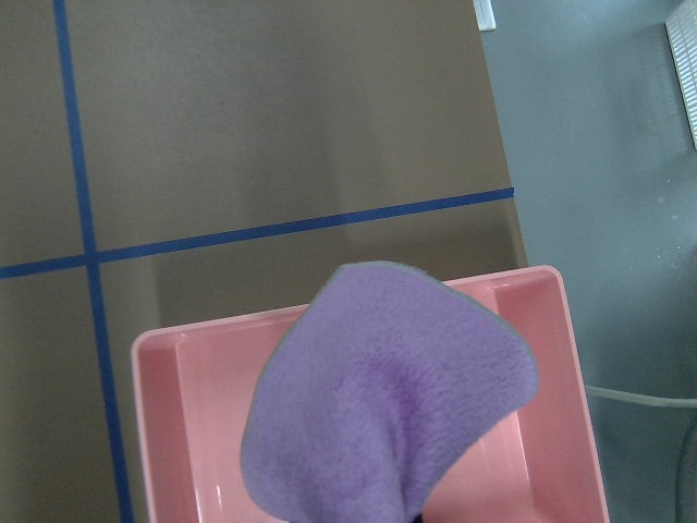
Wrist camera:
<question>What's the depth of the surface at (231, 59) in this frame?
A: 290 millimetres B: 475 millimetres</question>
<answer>B</answer>
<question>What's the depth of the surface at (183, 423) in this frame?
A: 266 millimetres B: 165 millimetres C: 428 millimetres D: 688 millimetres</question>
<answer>C</answer>
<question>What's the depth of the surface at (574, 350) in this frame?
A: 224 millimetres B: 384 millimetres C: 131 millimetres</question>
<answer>B</answer>
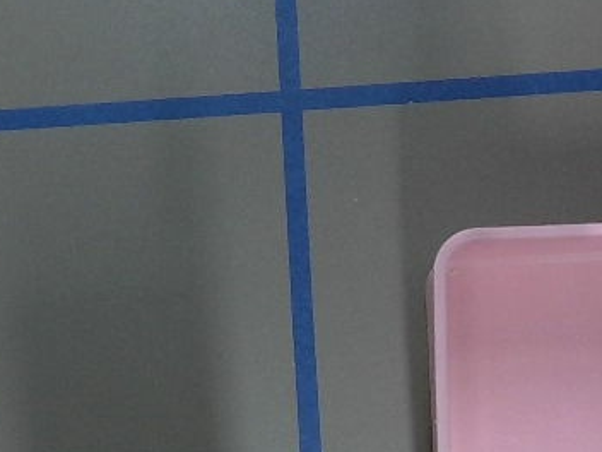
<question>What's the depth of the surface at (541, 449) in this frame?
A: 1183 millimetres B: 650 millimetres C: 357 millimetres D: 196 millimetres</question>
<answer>C</answer>
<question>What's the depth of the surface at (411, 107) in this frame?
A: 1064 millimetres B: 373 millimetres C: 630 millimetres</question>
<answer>B</answer>
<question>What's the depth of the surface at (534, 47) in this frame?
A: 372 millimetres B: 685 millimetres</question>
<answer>A</answer>
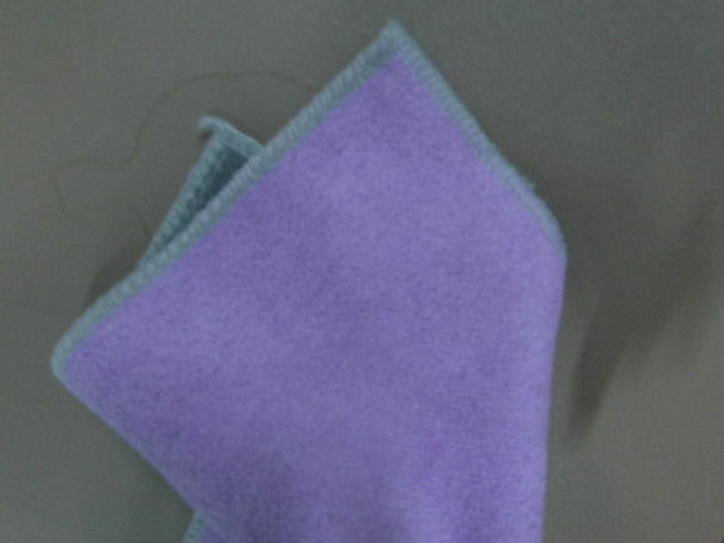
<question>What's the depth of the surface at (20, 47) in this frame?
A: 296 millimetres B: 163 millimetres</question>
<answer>B</answer>
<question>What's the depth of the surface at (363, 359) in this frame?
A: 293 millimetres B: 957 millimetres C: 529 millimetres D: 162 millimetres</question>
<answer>D</answer>
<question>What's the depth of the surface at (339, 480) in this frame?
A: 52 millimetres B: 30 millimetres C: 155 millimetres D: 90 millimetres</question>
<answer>C</answer>
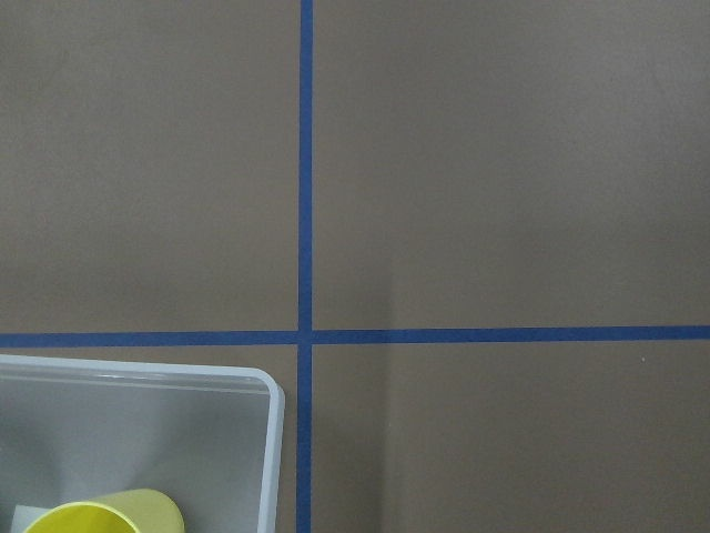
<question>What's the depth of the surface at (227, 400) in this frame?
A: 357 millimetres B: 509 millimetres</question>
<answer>A</answer>
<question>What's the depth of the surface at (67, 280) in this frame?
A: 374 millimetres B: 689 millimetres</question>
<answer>A</answer>
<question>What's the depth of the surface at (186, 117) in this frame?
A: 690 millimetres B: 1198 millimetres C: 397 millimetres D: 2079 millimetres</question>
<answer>C</answer>
